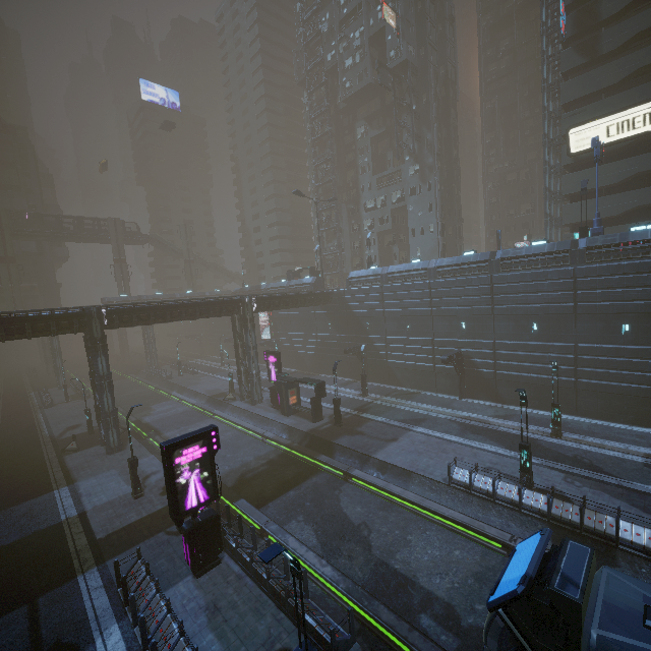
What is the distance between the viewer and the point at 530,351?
27859 mm

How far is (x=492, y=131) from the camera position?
62.3 metres

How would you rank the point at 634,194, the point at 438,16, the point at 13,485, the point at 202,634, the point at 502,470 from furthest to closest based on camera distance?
1. the point at 438,16
2. the point at 634,194
3. the point at 13,485
4. the point at 502,470
5. the point at 202,634

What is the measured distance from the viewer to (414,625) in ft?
40.0

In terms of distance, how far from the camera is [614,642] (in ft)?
24.5

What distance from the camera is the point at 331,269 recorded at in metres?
61.1

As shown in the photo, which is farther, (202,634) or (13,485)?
(13,485)

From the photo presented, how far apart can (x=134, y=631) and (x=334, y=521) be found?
32.0ft

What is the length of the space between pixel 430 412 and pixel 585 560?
881 inches

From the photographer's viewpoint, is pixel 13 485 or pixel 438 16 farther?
pixel 438 16

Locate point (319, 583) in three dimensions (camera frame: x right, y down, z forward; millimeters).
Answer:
(-242, 11140, 14062)

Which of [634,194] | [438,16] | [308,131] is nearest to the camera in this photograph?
[634,194]

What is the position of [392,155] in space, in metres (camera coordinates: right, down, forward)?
(10.69, -27.33, 52.22)

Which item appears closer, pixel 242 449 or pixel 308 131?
pixel 242 449

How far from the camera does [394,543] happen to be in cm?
1616

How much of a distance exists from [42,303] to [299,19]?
7574 cm

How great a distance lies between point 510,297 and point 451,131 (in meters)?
35.0

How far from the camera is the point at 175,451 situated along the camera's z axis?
13258 millimetres

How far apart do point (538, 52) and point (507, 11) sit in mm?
10570

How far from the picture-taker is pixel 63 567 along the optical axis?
15.0 meters

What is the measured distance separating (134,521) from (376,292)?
30212 millimetres

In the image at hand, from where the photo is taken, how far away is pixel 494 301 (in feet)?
96.3

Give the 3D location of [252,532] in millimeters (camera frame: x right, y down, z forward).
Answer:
(-3303, 9400, 14781)
